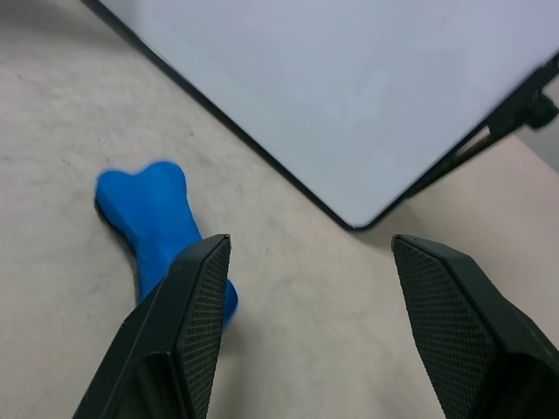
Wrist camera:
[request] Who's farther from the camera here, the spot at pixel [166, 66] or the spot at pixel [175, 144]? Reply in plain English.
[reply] My answer is the spot at pixel [166, 66].
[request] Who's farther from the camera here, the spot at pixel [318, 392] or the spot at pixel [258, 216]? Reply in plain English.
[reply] My answer is the spot at pixel [258, 216].
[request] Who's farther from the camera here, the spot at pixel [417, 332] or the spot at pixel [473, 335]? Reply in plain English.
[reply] My answer is the spot at pixel [417, 332].
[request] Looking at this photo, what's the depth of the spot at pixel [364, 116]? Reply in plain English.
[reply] 18.1 cm or so.
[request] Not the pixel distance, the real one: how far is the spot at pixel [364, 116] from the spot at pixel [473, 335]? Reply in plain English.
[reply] Best guess: 13.9 cm.
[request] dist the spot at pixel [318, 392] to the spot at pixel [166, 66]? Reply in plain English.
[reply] The distance is about 20.6 cm.
